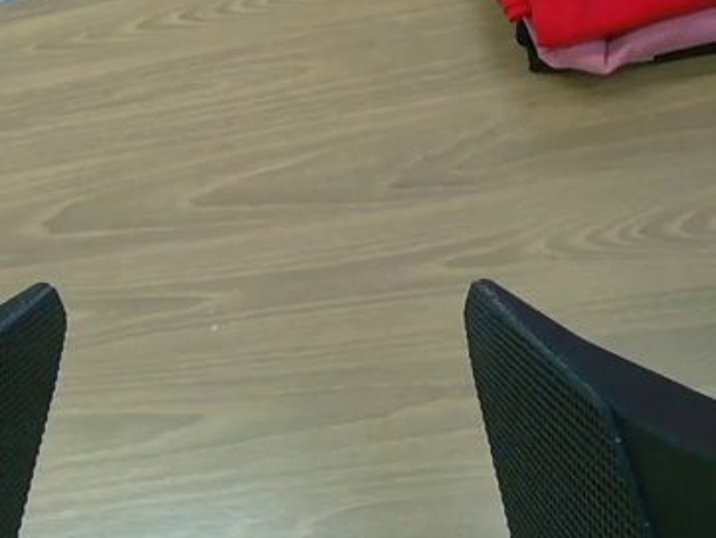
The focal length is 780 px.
depth gap pixel 465,256 vs pixel 608,370:
14.0 inches
3D dist pixel 238,200 to pixel 366,467:
7.4 inches
closer: pixel 366,467 or pixel 238,200:
pixel 366,467
